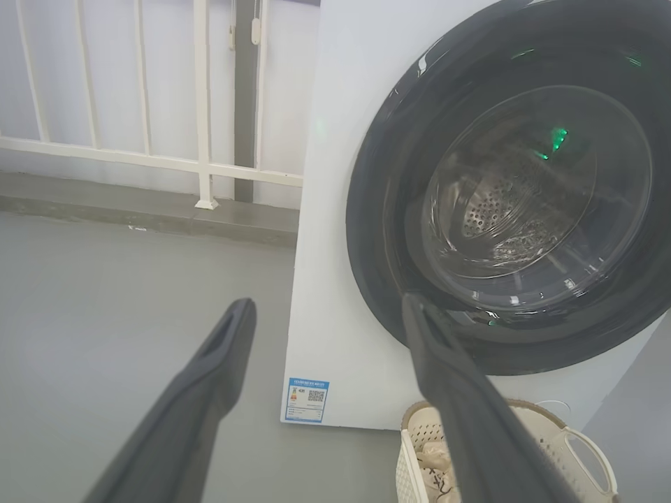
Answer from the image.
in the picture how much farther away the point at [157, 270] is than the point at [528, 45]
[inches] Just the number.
27.2
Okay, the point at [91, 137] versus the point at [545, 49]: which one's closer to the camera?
point at [545, 49]
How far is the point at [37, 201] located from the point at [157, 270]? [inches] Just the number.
22.5
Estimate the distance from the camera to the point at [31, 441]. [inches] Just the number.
20.4
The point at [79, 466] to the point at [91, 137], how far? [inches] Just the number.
43.4
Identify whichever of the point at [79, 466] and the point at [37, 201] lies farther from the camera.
point at [37, 201]
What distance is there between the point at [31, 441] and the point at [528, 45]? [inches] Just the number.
34.3
